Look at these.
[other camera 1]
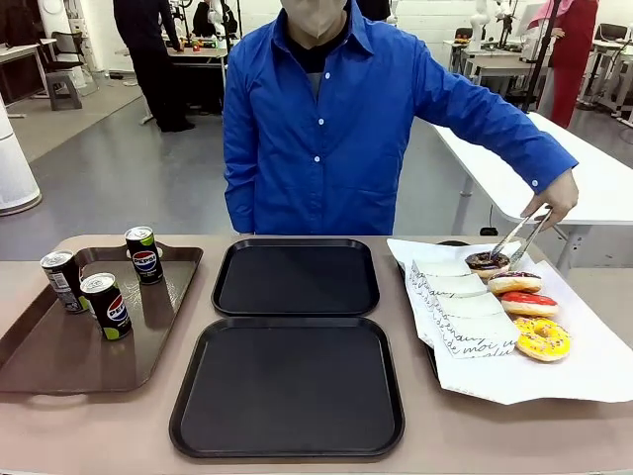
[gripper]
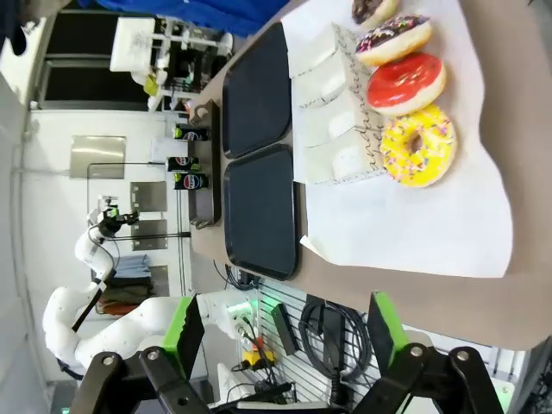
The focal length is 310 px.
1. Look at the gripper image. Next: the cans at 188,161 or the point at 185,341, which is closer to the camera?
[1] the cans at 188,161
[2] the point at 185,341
2
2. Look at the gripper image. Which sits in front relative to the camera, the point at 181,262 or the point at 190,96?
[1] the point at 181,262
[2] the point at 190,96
2
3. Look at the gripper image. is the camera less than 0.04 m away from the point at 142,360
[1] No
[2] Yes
1
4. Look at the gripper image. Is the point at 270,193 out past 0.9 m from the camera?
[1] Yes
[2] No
2
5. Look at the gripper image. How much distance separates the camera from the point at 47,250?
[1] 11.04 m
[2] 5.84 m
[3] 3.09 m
3
